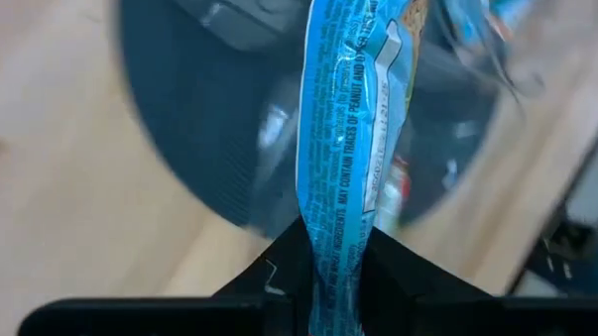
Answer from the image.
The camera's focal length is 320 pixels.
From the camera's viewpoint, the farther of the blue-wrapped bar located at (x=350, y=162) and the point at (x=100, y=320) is the blue-wrapped bar located at (x=350, y=162).
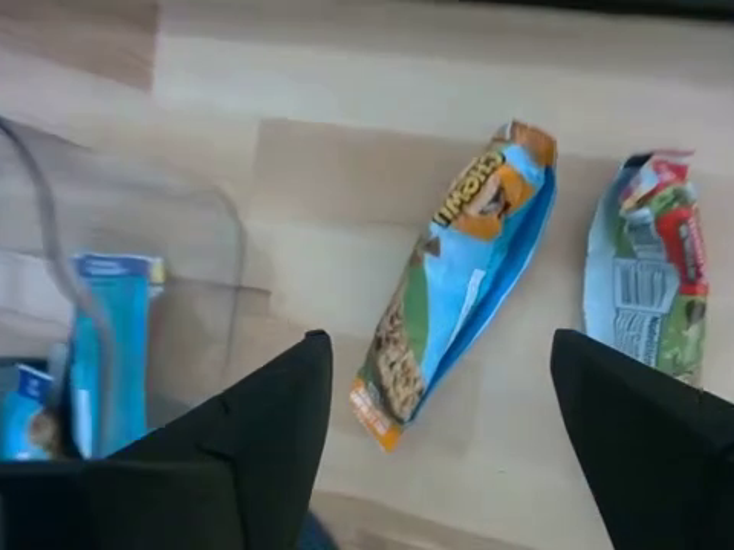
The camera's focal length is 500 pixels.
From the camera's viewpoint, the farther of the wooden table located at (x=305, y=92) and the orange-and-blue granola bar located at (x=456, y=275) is the wooden table.
